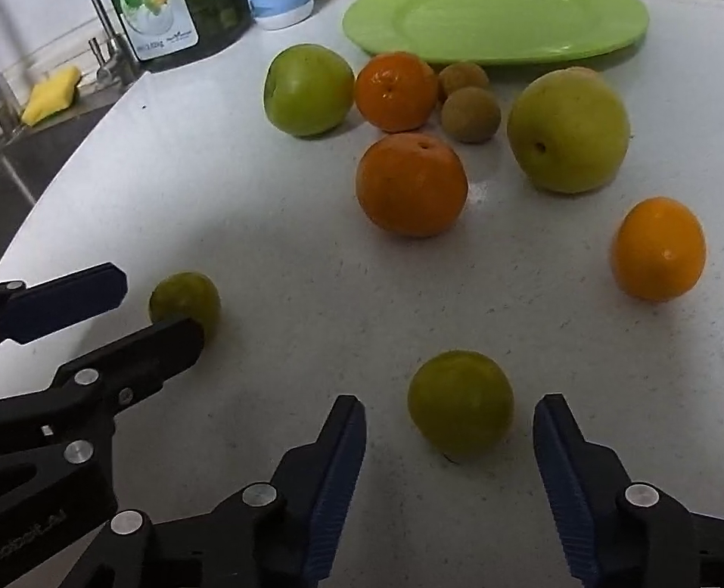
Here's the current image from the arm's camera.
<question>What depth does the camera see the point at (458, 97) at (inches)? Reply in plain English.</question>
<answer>The point at (458, 97) appears at a camera distance of 7.9 in.</answer>
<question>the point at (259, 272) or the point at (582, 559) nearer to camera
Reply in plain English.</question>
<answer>Between the point at (259, 272) and the point at (582, 559), the one more in the foreground is the point at (582, 559).</answer>
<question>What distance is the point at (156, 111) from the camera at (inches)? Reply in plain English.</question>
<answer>The distance between the camera and the point at (156, 111) comes out to 12.9 in.</answer>
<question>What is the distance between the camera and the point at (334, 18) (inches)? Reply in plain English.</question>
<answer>From where the picture was taken, the point at (334, 18) is about 14.1 in away.</answer>
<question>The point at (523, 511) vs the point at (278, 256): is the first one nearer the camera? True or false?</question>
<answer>True</answer>
